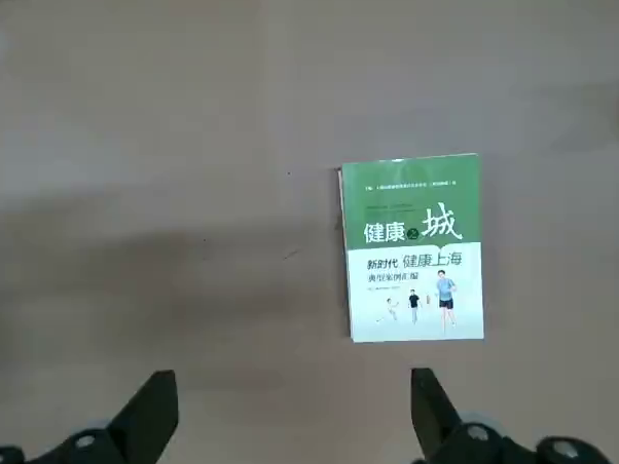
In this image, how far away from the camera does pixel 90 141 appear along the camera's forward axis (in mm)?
578

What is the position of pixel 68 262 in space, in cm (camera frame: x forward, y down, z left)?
(60.1, 4.5, 36.1)

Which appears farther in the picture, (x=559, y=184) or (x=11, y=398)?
(x=11, y=398)

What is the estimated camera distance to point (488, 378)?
0.56 meters

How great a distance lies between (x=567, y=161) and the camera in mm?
525

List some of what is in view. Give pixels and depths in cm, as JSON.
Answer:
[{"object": "green-and-white book", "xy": [413, 247], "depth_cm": 51.5}]

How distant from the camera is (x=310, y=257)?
56.9 cm

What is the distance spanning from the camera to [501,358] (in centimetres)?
56.1

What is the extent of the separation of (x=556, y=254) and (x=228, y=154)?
0.48 m

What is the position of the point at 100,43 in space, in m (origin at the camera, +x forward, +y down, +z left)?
(0.561, -0.265, 0.293)

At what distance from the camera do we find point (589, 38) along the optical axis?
1.659 ft

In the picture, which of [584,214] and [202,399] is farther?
[202,399]

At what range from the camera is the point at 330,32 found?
1.748ft

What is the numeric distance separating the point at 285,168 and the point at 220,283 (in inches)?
7.56

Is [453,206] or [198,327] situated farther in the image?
[198,327]

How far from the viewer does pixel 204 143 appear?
564 millimetres

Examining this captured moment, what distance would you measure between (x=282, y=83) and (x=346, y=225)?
0.704ft

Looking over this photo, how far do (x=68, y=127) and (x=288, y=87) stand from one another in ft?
1.06
